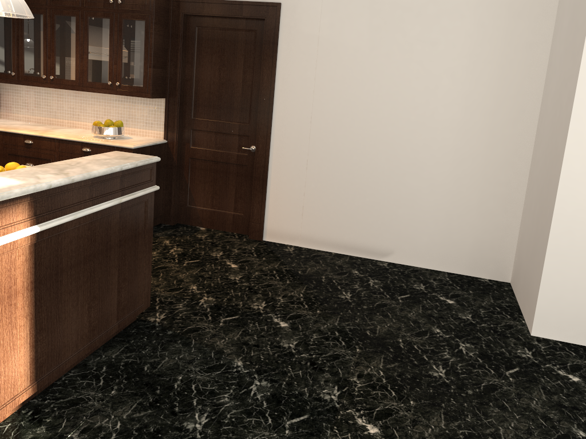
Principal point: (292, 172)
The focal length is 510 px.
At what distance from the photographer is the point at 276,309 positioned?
3640 millimetres

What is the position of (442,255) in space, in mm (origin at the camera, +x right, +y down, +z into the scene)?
(1389, 780, 4690)

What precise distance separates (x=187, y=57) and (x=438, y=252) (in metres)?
3.13

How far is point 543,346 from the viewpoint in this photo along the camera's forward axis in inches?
135

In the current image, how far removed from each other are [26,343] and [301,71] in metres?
3.31

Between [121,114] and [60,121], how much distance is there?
79 centimetres

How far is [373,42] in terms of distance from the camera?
457 cm

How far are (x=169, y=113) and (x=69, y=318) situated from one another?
2992 mm

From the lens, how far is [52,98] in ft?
18.3

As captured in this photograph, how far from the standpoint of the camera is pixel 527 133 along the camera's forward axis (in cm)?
434

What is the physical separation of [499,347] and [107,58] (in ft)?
14.0

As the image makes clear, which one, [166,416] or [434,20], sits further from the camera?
[434,20]

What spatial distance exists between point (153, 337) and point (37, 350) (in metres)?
0.85

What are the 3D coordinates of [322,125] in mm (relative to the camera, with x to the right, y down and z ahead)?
(281, -442, 4812)

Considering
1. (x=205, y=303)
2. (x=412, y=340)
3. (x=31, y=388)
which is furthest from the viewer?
(x=205, y=303)

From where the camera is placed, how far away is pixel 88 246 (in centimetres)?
263

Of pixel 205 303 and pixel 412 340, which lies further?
pixel 205 303

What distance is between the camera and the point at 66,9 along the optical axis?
502cm

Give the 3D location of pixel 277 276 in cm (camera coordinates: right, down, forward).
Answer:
(-13, 88, 425)

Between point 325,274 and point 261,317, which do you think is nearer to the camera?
point 261,317

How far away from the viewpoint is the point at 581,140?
3.31m

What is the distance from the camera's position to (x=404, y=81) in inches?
179

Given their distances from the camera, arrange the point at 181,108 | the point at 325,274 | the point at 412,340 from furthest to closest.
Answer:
the point at 181,108
the point at 325,274
the point at 412,340
